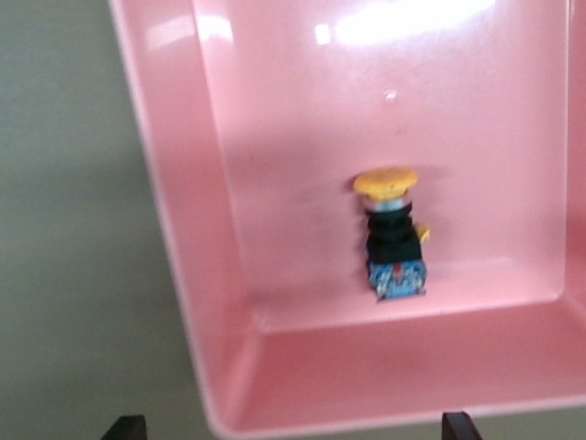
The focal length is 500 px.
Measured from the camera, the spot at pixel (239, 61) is 311 mm away.
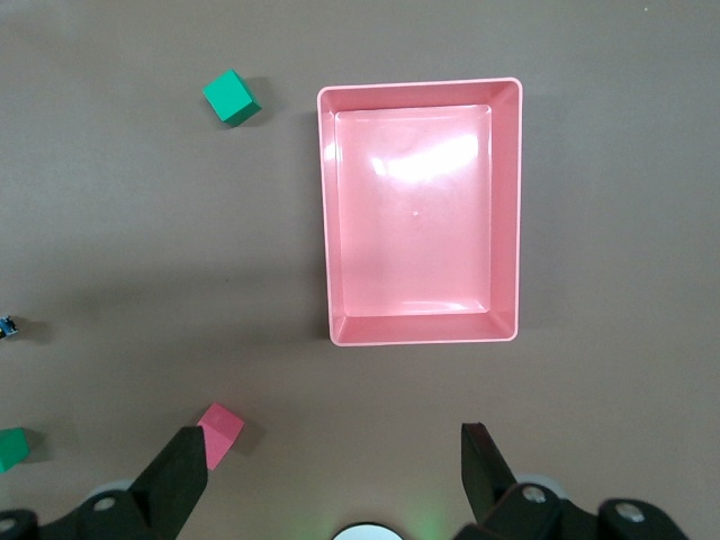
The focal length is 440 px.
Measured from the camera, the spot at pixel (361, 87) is 509 mm away.
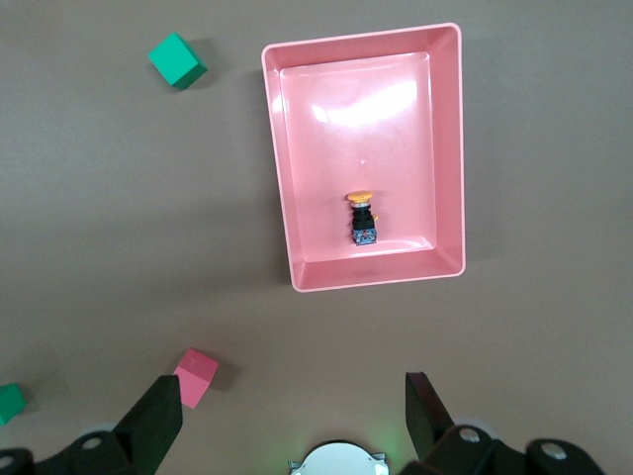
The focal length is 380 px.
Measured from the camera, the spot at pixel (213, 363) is 668 mm away.
